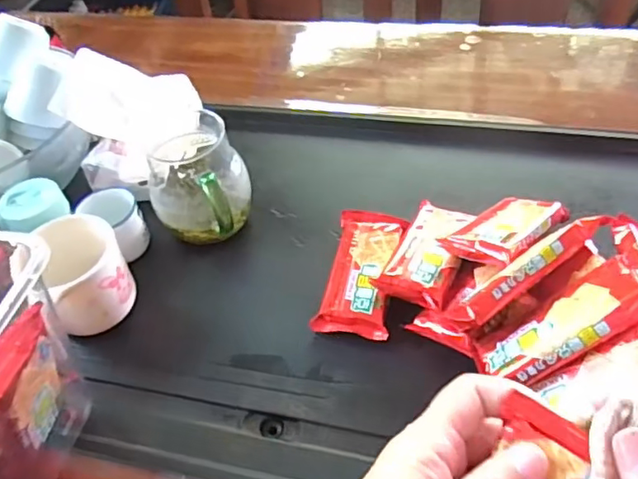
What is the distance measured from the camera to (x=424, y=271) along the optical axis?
0.437 metres

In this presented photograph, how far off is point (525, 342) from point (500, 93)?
357 mm

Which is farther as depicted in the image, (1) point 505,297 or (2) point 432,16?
(2) point 432,16

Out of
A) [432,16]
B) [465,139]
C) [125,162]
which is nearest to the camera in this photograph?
[125,162]

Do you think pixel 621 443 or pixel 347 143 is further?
pixel 347 143

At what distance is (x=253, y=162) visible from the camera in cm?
59.5

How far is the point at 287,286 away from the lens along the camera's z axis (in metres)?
0.486

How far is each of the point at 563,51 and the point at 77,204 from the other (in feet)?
1.766

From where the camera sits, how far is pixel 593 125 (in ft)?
1.900

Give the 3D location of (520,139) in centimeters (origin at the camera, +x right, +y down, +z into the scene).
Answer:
(20.4, -10.1, 58.3)

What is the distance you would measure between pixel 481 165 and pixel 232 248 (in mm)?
254

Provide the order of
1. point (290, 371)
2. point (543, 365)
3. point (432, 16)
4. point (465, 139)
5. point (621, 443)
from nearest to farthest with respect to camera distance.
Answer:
1. point (621, 443)
2. point (543, 365)
3. point (290, 371)
4. point (465, 139)
5. point (432, 16)

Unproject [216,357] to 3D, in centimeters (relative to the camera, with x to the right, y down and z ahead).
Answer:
(-7.8, 8.9, 44.0)

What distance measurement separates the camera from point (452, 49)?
2.232ft

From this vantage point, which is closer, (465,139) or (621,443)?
(621,443)

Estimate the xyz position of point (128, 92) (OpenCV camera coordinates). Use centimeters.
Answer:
(-17.7, -13.6, 53.9)

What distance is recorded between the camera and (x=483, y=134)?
1.945 ft

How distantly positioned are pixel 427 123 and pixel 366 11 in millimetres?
537

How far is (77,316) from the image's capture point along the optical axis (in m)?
0.436

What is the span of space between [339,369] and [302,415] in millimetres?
45

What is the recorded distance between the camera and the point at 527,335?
35.8cm

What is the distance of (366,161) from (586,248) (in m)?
0.252

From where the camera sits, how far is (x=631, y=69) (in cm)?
61.3
